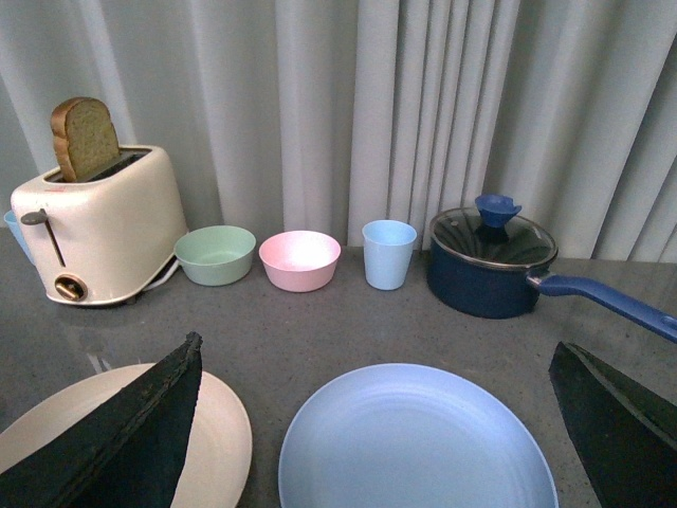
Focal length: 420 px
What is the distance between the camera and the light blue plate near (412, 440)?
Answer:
388 mm
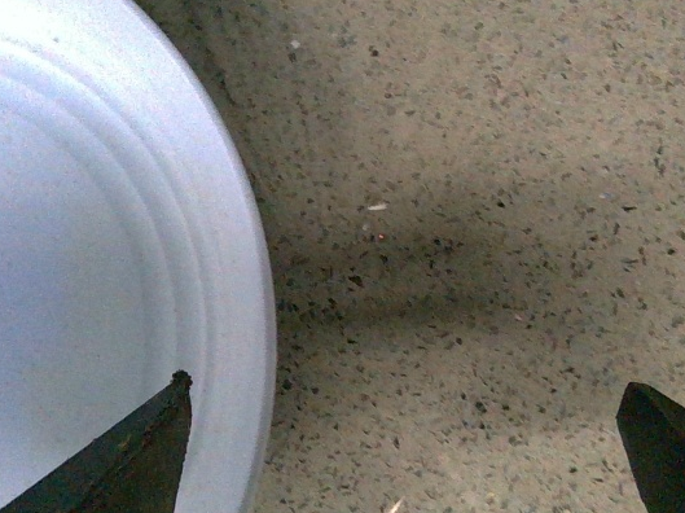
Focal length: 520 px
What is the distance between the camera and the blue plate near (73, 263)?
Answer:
136 mm
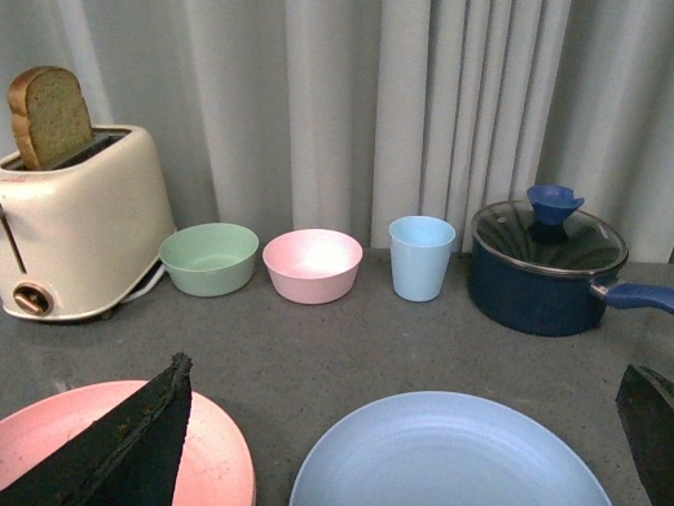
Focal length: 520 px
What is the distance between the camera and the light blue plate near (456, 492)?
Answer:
377 mm
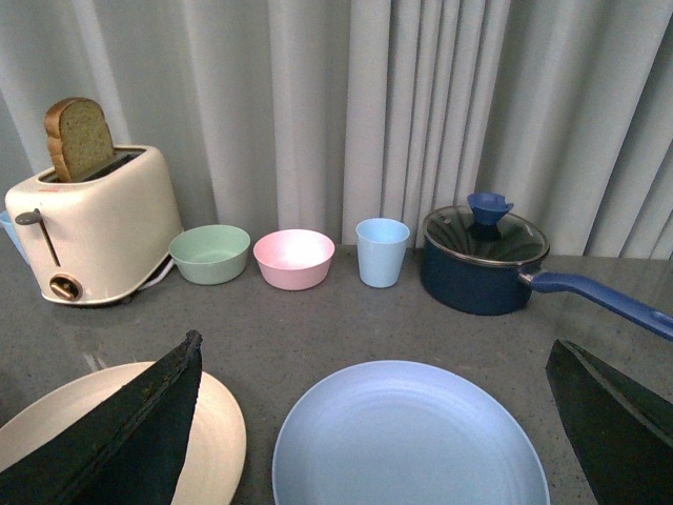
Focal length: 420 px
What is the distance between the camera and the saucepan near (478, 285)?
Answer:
529 mm
